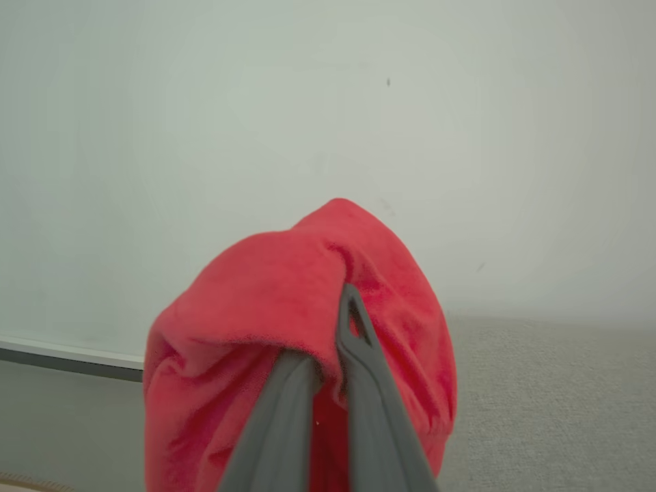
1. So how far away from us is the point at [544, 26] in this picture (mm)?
About 386 mm.
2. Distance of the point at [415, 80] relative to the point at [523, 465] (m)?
About 0.418 m.
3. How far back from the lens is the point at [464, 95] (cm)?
That's 42.4 cm.
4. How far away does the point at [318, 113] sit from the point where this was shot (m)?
About 0.452 m from the camera.
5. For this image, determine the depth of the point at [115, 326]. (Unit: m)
About 0.635 m from the camera.
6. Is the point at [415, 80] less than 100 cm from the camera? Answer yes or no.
yes
